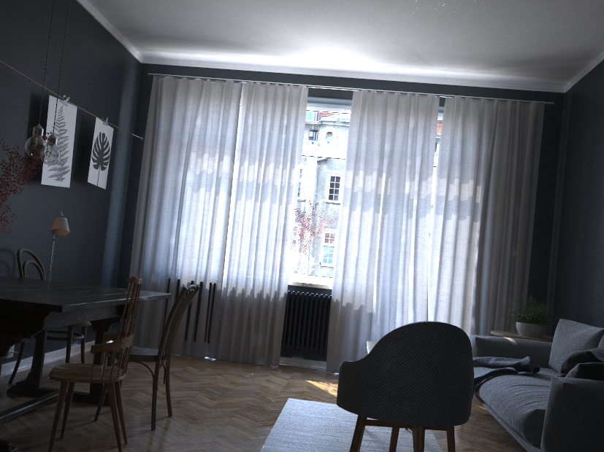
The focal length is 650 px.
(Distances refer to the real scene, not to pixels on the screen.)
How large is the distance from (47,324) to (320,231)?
3.91 metres

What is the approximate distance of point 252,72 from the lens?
6.68 meters

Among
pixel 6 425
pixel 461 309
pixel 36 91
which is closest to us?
pixel 6 425

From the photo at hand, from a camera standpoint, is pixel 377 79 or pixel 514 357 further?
pixel 377 79

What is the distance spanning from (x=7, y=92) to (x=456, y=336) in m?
3.38

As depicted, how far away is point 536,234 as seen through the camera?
633 centimetres

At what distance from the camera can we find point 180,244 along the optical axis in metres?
6.47

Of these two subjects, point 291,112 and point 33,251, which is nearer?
point 33,251

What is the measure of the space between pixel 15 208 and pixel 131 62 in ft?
8.13

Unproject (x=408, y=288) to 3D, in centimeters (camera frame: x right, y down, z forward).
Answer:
(101, 59, 615)

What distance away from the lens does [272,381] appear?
5435 mm

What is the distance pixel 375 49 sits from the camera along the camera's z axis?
19.2ft

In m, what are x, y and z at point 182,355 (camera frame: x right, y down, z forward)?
(-1.18, 1.28, 6.36)

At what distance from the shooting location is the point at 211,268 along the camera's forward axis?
642cm

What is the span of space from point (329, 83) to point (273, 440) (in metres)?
4.03

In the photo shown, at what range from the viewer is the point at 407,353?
2.78 m

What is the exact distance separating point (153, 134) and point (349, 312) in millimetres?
2646

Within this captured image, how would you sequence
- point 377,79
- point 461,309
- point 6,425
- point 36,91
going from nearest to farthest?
1. point 6,425
2. point 36,91
3. point 461,309
4. point 377,79

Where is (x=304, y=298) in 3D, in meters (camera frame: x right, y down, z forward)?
(0.02, 0.71, 6.35)

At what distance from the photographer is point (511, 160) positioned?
20.4 ft

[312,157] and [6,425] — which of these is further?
[312,157]

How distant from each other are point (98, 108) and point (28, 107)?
48.1 inches

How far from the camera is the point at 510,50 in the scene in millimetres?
5559
